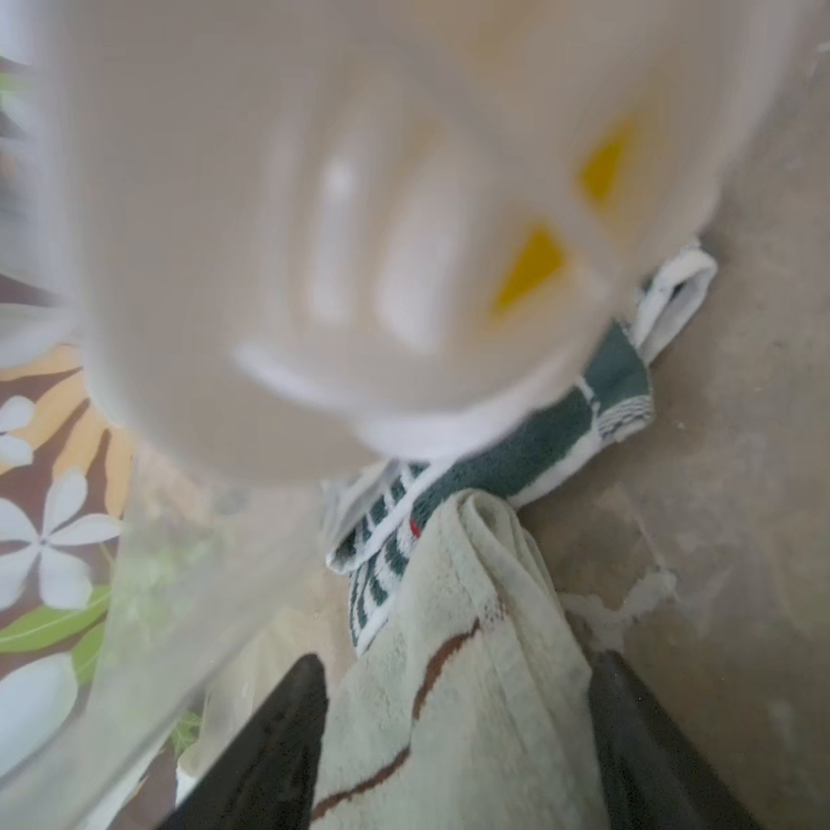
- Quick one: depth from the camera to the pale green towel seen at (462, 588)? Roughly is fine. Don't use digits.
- Twelve centimetres
